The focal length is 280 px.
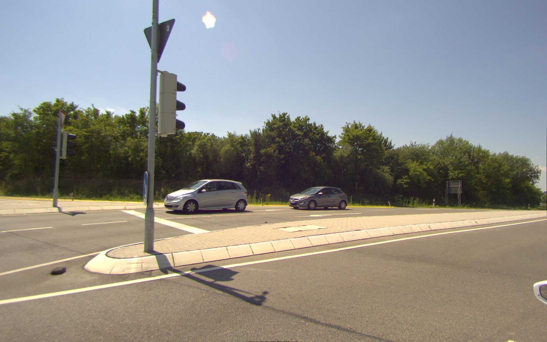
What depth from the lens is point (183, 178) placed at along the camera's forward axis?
32125 millimetres

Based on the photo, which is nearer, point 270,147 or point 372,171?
point 270,147

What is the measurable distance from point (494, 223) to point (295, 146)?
25581mm

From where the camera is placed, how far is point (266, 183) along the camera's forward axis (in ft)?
113

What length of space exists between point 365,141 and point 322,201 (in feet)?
70.5

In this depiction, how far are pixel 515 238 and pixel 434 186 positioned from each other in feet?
143

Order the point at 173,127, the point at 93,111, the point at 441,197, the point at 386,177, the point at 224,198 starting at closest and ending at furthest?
the point at 173,127 → the point at 224,198 → the point at 93,111 → the point at 386,177 → the point at 441,197

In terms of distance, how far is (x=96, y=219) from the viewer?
32.0 feet

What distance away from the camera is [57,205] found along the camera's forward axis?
1224 cm

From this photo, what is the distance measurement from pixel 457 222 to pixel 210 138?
30667 millimetres

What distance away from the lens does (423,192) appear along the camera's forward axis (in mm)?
46322

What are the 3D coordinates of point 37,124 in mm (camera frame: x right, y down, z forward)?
(-24288, -4732, 28643)

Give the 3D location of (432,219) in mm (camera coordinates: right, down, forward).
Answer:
(5824, 1630, 10381)

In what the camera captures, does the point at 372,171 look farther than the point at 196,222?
Yes

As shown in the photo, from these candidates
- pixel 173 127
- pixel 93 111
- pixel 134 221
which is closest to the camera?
pixel 173 127

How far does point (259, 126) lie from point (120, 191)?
1667 centimetres

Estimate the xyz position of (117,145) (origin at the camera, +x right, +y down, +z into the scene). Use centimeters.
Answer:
(-1650, -273, 2928)

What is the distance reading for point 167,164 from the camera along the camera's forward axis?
3156 cm

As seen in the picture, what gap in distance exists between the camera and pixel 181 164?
32.1 metres

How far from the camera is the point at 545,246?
6.64m

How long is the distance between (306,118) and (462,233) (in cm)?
3246

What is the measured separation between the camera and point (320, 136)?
37.6 meters

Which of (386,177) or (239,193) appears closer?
(239,193)
